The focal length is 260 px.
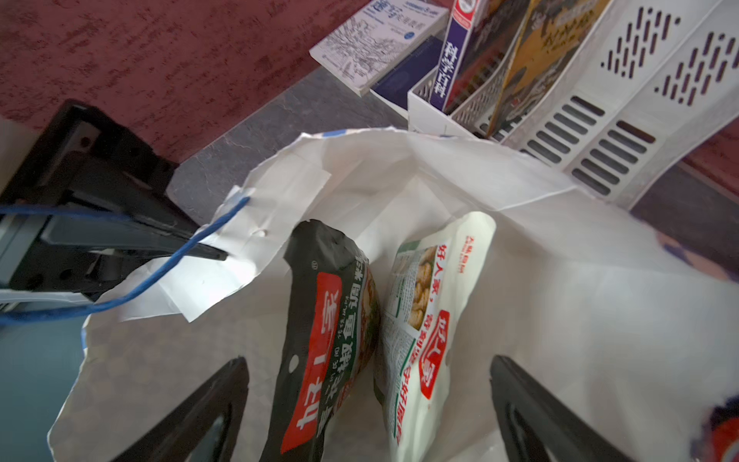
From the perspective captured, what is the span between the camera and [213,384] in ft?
0.256

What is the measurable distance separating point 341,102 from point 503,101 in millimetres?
313

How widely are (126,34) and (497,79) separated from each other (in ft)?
2.002

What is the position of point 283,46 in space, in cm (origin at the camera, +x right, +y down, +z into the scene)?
(-18.4, -38.0, 58.4)

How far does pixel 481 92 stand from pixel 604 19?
145 mm

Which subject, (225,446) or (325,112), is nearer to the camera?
(225,446)

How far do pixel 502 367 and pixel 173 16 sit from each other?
64.4 cm

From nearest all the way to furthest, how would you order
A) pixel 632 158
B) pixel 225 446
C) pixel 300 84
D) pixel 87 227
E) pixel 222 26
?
1. pixel 225 446
2. pixel 87 227
3. pixel 632 158
4. pixel 222 26
5. pixel 300 84

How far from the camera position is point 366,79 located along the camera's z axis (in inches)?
21.17

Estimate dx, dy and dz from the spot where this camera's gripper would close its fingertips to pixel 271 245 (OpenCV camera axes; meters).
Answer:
(-0.063, -0.039, 0.077)

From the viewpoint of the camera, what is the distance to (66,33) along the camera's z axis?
389mm

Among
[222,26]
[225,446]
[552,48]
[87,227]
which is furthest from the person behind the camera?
[222,26]

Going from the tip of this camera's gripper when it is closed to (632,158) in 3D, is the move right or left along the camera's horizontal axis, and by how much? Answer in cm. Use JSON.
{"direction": "right", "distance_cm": 41.5}

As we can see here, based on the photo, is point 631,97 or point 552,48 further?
point 631,97

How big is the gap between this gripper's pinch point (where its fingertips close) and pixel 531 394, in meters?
0.052

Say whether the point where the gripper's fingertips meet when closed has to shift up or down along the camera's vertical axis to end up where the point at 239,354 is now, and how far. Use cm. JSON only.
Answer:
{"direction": "down", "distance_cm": 5.9}

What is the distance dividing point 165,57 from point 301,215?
1.741 feet

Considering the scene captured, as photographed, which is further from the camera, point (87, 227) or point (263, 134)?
point (263, 134)

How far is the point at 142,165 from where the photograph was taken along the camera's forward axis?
185 mm

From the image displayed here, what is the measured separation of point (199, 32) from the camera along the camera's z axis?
479 mm

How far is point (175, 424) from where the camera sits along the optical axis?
6.4 cm

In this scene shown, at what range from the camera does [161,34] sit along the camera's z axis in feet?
1.482

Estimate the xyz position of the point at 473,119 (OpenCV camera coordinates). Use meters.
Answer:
(0.189, -0.173, 0.447)

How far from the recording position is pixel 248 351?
24.4 cm

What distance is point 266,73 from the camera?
1.975ft

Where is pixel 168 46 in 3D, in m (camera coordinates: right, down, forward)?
(-0.356, -0.303, 0.467)

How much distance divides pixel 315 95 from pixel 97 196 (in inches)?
19.70
